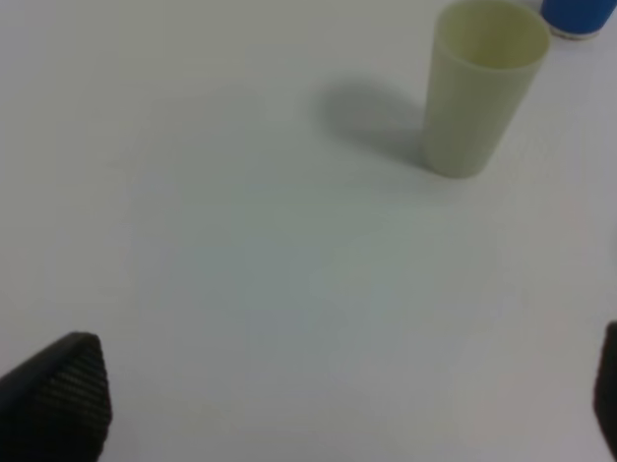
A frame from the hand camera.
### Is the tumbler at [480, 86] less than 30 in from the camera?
Yes

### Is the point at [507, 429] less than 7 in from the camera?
No

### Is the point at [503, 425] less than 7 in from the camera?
No

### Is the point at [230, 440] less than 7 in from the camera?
No

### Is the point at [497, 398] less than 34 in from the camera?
Yes

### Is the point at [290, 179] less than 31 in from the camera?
Yes

